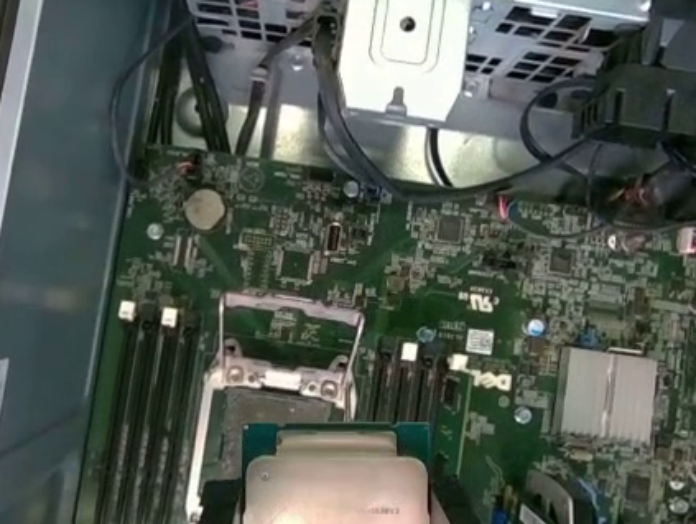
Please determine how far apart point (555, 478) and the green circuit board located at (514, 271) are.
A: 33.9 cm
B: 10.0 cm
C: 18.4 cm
B: 10.0 cm
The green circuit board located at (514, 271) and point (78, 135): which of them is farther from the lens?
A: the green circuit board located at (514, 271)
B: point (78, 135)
A: the green circuit board located at (514, 271)
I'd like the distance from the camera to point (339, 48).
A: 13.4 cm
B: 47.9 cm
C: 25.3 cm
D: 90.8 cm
C: 25.3 cm
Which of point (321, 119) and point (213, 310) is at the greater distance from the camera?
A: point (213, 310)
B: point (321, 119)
A: point (213, 310)
